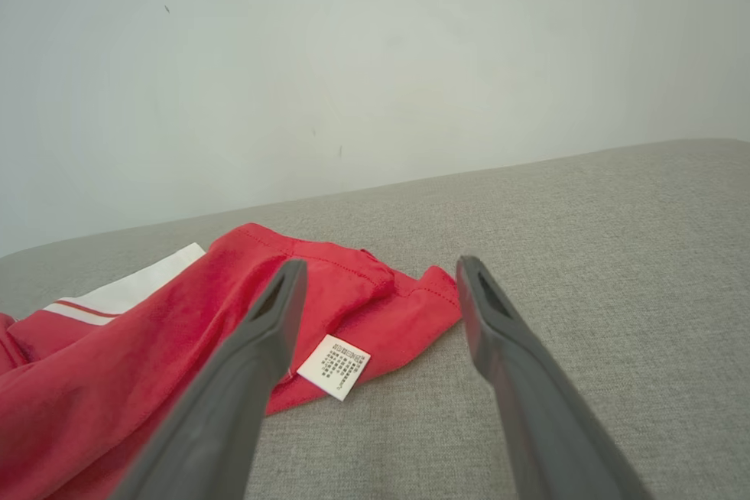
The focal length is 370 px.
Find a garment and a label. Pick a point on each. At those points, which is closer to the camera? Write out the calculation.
Garment: at (57, 390), depth ≈ 17.2 cm
Label: at (334, 365), depth ≈ 19.6 cm
Depths: 17.2 < 19.6
Closer: garment
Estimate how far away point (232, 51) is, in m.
0.54
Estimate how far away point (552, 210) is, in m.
0.31
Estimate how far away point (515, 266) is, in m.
0.26
